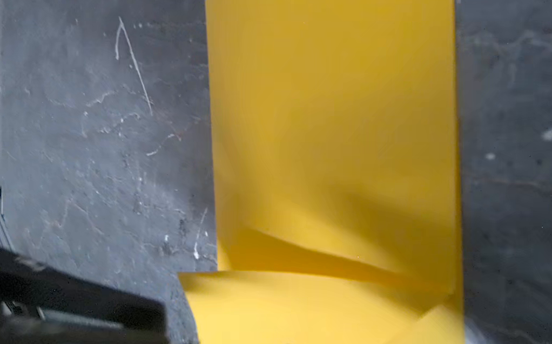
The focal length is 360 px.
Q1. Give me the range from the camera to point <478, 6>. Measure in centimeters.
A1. Point <478, 6> sits about 9.8 cm away.

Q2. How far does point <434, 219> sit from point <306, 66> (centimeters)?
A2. 6.3 cm

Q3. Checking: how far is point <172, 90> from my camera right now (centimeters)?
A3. The depth is 19.0 cm.

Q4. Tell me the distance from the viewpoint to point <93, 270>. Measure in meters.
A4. Somewhere near 0.286 m.

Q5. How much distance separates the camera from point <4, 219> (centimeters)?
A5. That's 51.1 cm.

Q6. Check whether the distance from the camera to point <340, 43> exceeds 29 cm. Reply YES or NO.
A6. NO

